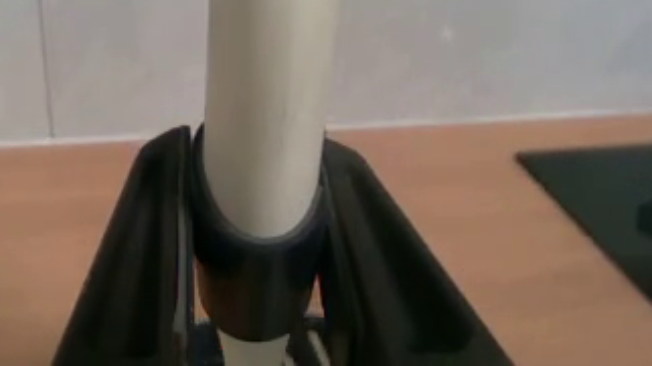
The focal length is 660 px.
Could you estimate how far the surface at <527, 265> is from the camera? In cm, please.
65.2 centimetres
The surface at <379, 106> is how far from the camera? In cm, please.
80.1 centimetres
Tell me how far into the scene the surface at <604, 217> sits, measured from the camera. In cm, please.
67.5 centimetres
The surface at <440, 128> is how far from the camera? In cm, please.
83.2 centimetres
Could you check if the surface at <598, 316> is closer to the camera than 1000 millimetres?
Yes
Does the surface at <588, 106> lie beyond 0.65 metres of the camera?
Yes
